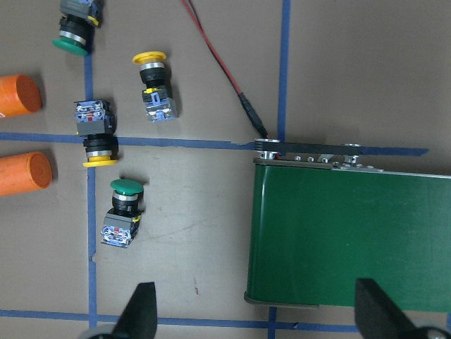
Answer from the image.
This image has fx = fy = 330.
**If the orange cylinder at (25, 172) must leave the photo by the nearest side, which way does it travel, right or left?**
left

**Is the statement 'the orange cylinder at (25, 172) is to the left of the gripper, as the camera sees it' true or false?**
true

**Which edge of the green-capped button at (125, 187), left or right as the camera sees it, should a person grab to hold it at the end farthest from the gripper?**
left

